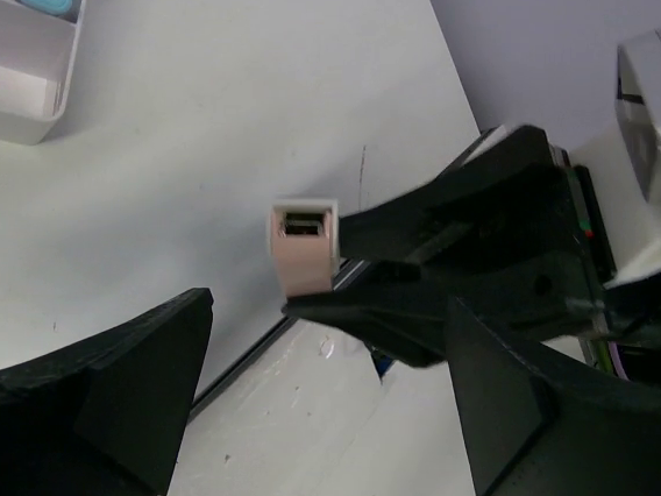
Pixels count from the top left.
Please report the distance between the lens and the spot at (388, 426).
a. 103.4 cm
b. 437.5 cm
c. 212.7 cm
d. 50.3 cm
d

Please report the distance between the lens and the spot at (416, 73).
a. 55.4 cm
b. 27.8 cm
a

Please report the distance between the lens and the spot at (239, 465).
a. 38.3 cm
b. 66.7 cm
a

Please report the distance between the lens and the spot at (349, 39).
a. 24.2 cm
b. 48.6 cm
b

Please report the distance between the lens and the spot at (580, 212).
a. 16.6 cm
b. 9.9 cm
a

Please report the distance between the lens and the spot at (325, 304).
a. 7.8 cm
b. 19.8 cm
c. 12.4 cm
b

